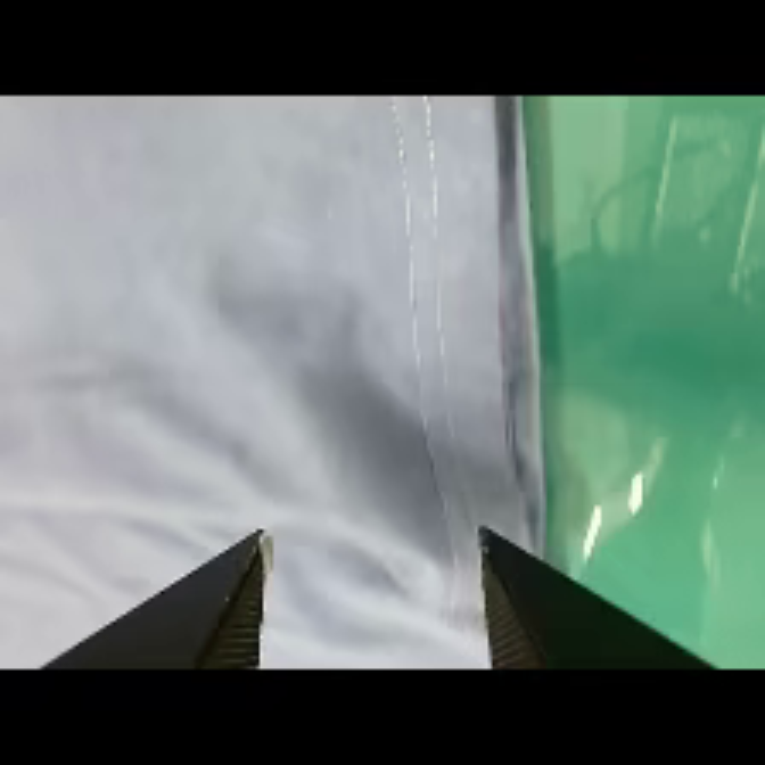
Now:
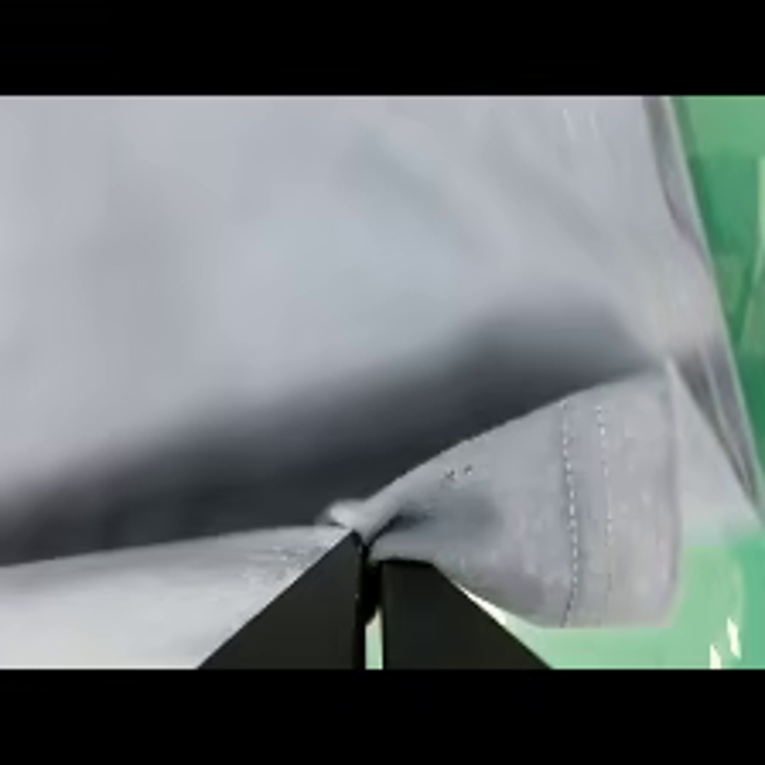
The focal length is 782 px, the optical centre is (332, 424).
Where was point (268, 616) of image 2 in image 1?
on the gripper
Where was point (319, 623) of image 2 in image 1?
on the gripper
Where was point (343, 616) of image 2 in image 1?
on the gripper
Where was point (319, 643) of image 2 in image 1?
on the gripper
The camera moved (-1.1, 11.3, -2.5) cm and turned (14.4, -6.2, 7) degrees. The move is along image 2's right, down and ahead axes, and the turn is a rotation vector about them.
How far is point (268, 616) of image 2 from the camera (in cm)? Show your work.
In image 1: it moves with the camera, so can't triangulate
Depth ≈ 14.5 cm
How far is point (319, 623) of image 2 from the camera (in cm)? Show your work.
In image 1: it moves with the camera, so can't triangulate
Depth ≈ 14.2 cm
